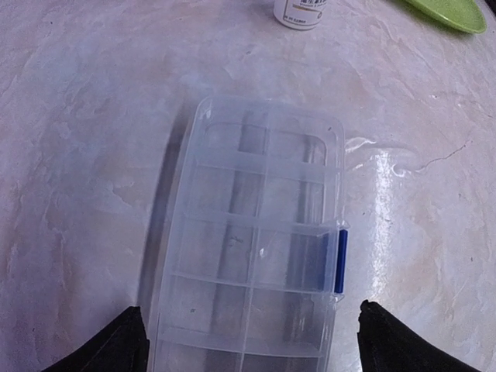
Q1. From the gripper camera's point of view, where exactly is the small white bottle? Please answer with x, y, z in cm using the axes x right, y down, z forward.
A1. (3.1, -10.8, 14.8)

